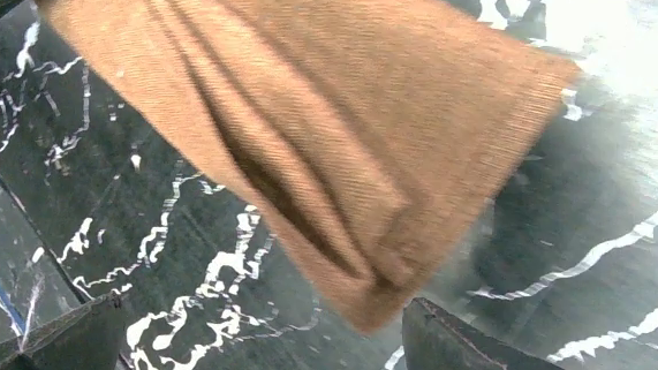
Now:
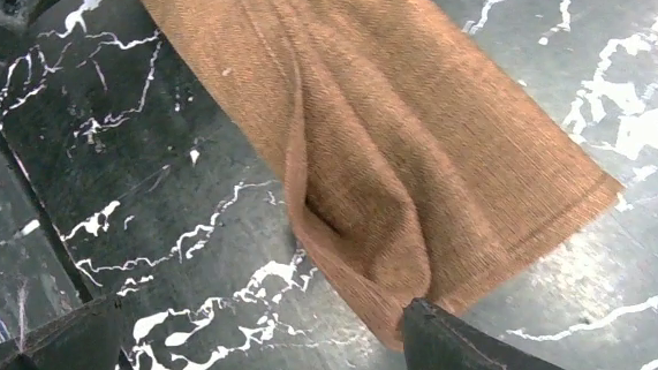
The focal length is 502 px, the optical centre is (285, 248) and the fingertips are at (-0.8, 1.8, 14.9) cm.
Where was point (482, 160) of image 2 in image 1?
[397, 88]
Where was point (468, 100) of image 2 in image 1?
[359, 23]
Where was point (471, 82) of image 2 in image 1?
[354, 1]
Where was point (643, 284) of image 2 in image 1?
[625, 208]
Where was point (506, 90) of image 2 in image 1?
out of view
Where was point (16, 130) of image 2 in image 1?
[7, 170]
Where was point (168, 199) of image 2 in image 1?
[126, 208]
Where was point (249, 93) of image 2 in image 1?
[142, 88]
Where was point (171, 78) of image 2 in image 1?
[101, 91]
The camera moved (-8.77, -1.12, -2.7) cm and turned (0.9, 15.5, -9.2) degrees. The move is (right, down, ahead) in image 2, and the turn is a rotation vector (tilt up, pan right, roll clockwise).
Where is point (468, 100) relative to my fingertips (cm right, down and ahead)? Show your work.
Match in image 1: (359, 23)
Lens distortion: small
Without the rotation = (359, 23) rotated by (-0.9, -15.5, 9.2) degrees = (257, 39)
Parallax in x = 257 - 468 = -211 px
Pixels from centre = 257 - 285 = -28 px
Depth = (focal length * move right - pixels from centre * move ahead) / parallax = (502 * (-8.77) - (-28) * (-2.7)) / (-211) = (-4402.54 - 75.6) / (-211) = -4478.14 / (-211) = 21.2 cm
Right of the camera = (x - centre x) * depth / focal length = (468 - 285) * 21.2 / 502 = 7.7 cm
Down from the camera = (y - centre y) * depth / focal length = (100 - 248) * 21.2 / 502 = -6.3 cm
Offset = (right, down, depth) - fingertips = (7.7, -6.3, 21.2) - (-0.8, 1.8, 14.9) = (8.5, -8.1, 6.3) cm
Would closing now pinch that exact spot? no
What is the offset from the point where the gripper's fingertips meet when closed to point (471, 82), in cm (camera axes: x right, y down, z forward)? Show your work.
Match in image 1: (354, 1)
Lens distortion: small
Without the rotation = (354, 1) rotated by (-0.9, -15.5, 9.2) degrees = (255, 16)
Parallax in x = 255 - 471 = -216 px
Pixels from centre = 255 - 285 = -30 px
Depth = (focal length * move right - pixels from centre * move ahead) / parallax = (502 * (-8.77) - (-30) * (-2.7)) / (-216) = (-4402.54 - 81) / (-216) = -4483.54 / (-216) = 20.8 cm
Right of the camera = (x - centre x) * depth / focal length = (471 - 285) * 20.8 / 502 = 7.7 cm
Down from the camera = (y - centre y) * depth / focal length = (82 - 248) * 20.8 / 502 = -6.9 cm
Offset = (right, down, depth) - fingertips = (7.7, -6.9, 20.8) - (-0.8, 1.8, 14.9) = (8.5, -8.7, 5.9) cm
Would closing now pinch that exact spot? no
